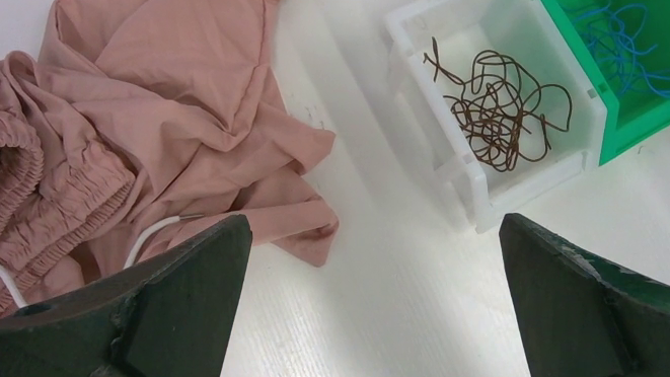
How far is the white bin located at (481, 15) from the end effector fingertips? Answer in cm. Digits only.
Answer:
30.7
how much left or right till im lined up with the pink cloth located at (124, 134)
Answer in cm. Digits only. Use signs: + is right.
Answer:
-16.4
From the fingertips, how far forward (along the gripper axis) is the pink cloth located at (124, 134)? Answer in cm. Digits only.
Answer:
11.7
